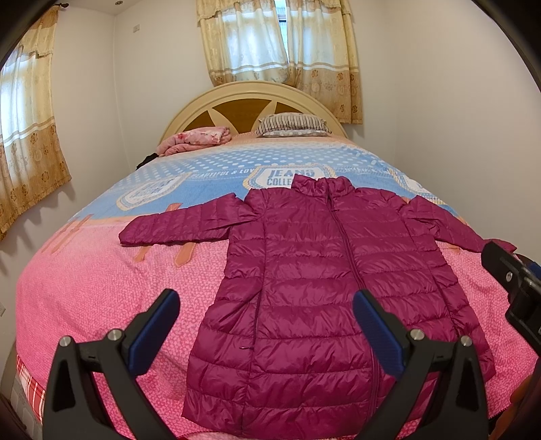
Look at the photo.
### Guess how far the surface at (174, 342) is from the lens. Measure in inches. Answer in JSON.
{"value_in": 9.4}

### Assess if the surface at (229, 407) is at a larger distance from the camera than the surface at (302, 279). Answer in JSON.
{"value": false}

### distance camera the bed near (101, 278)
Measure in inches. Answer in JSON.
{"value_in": 13.3}

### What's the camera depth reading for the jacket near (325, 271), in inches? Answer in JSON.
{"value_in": 12.5}

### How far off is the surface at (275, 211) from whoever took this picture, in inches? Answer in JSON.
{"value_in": 18.9}

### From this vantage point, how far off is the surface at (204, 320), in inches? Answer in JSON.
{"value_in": 10.3}

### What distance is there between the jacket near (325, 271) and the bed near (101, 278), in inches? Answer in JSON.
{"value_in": 17.8}

